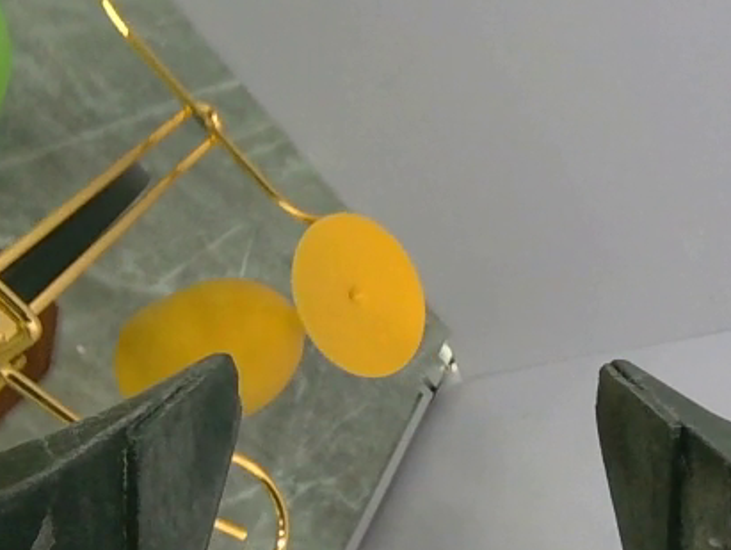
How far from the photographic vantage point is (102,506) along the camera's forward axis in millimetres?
93

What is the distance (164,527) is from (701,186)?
473 millimetres

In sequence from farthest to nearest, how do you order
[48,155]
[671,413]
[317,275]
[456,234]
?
1. [456,234]
2. [48,155]
3. [317,275]
4. [671,413]

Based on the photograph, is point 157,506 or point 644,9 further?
point 644,9

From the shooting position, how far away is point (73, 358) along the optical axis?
19.20 inches

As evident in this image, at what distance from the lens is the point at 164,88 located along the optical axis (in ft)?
1.92

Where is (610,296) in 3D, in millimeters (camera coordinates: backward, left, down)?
(-585, -212, 18)

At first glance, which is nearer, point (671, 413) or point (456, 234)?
point (671, 413)

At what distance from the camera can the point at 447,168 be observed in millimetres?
594

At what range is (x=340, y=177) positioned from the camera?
663 millimetres

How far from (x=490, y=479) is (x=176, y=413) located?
20.85 inches

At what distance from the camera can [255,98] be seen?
64.4 centimetres

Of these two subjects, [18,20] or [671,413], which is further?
[18,20]

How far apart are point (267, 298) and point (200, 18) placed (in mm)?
351

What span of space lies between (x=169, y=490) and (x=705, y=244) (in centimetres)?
49.4

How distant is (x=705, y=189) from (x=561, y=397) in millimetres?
233

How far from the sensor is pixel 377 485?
634 mm

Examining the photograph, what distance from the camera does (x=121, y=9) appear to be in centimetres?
57.7

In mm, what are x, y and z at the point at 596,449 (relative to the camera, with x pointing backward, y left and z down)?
(-546, -187, 141)

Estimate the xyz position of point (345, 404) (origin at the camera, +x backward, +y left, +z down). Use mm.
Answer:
(-627, 16, 116)

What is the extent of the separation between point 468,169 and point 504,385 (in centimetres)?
23.4

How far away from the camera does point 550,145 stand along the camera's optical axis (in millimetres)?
528

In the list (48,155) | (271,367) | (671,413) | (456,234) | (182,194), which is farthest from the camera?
(456,234)
